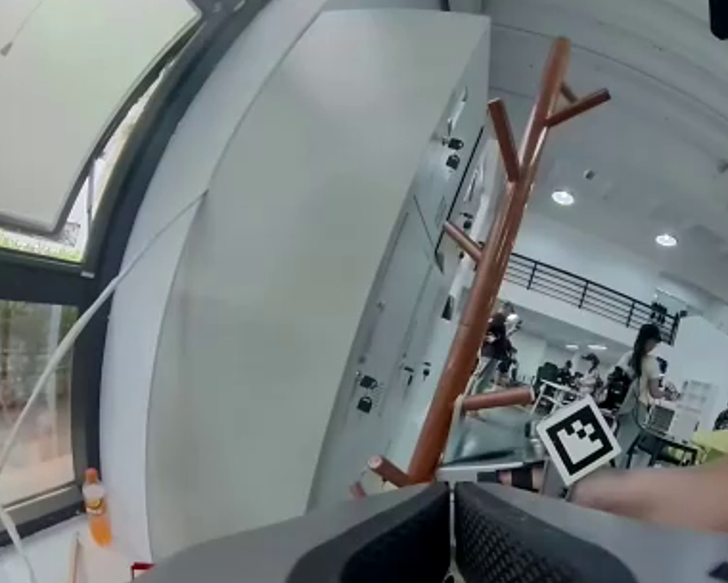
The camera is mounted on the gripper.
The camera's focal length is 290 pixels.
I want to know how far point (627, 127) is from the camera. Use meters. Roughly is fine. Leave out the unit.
1.38

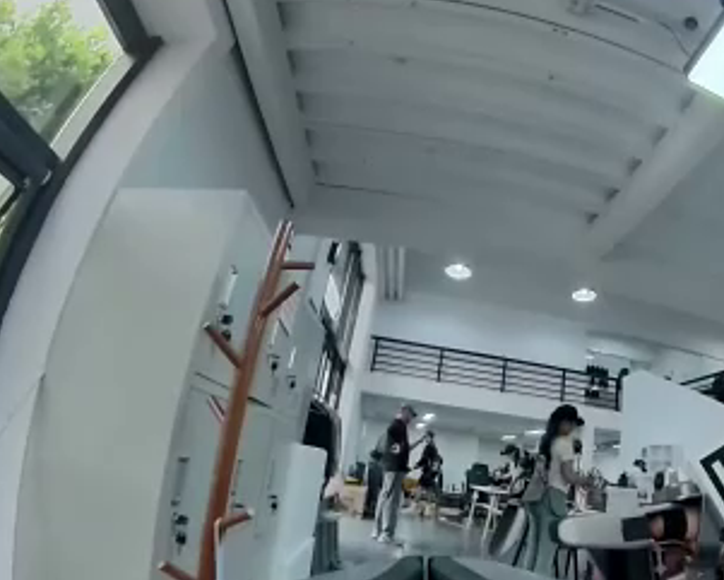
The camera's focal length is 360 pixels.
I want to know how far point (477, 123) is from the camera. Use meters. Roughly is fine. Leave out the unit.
1.89

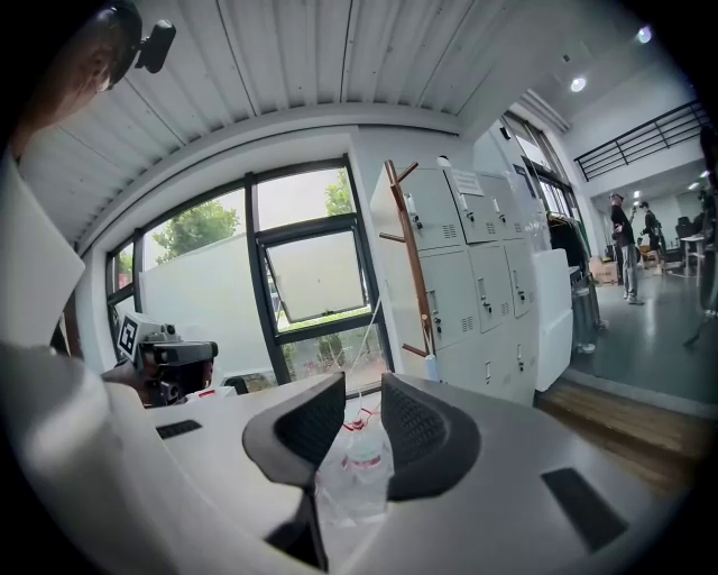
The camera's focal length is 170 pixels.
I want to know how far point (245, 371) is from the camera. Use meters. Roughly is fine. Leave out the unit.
1.23

